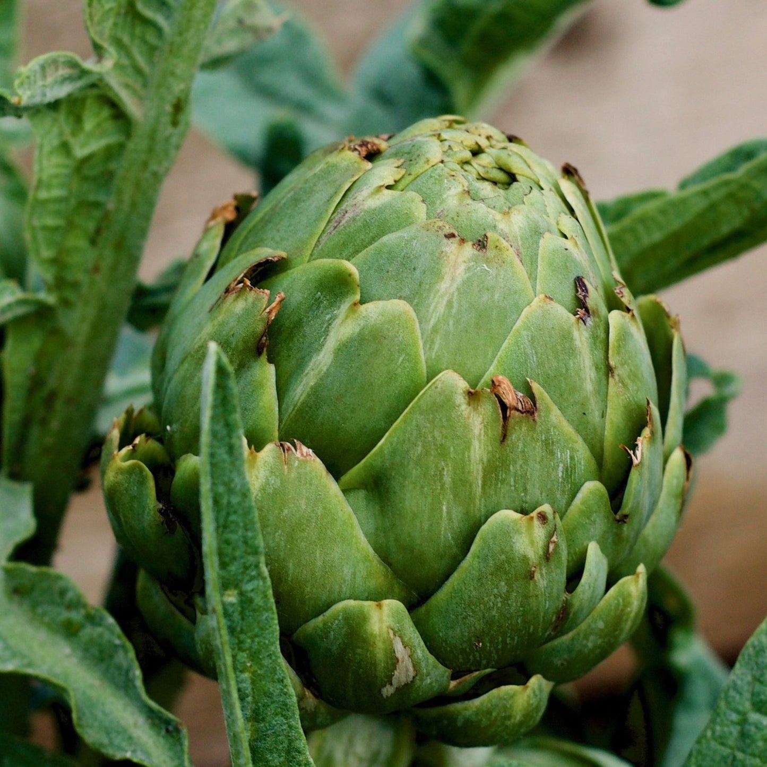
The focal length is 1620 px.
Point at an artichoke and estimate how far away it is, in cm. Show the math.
Location: (420, 429)
Edge pixels: (397, 134), (448, 742)
Apparent span = sqrt((448 - 397)^2 + (742 - 134)^2) = 610 px
Real span ≈ 10.7 cm
Distance = focal length * real span / apparent span = 1620 * 10.7 / 610 = 28.4 cm
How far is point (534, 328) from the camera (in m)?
0.28
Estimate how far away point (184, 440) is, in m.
0.29
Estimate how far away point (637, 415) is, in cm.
29.5
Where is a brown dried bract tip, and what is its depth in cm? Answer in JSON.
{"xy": [510, 401], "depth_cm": 27.6}
